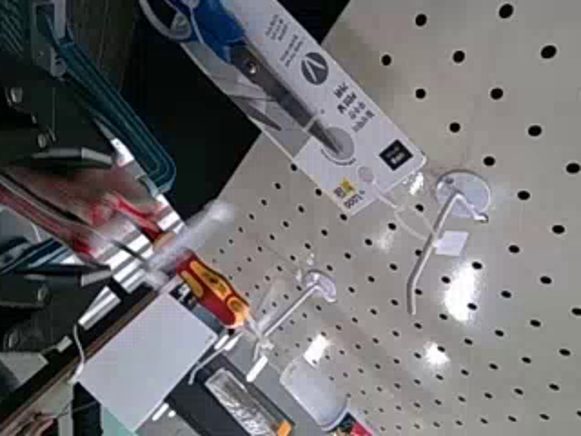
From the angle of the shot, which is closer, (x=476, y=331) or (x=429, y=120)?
(x=429, y=120)

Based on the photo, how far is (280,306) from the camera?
1.839 ft

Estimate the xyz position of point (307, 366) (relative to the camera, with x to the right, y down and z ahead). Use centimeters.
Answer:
(1.4, 12.6, 33.6)

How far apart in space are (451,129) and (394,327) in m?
0.242

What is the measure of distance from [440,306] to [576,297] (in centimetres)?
11.4

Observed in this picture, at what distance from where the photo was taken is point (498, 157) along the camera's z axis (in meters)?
0.294

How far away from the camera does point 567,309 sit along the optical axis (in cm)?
32.7

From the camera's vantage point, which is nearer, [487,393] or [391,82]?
[391,82]

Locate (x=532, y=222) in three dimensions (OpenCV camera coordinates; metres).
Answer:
(0.185, 0.003, 0.309)

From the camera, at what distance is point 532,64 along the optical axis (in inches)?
9.88

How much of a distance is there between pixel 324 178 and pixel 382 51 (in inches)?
4.11

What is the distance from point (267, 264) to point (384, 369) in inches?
7.91

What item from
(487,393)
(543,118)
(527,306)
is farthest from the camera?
(487,393)

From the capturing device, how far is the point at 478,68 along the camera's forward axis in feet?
0.885

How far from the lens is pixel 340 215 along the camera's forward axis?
0.404 meters

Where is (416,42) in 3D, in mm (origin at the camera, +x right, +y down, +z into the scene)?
(89, -124, 281)

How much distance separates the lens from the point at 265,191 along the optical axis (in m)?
0.444

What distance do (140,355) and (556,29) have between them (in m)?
1.222

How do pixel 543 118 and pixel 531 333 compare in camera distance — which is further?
pixel 531 333

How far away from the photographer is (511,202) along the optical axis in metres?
0.307

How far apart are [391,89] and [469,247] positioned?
0.152 metres

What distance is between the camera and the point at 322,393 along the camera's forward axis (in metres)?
0.330

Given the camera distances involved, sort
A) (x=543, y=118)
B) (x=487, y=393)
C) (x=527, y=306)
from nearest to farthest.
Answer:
(x=543, y=118)
(x=527, y=306)
(x=487, y=393)
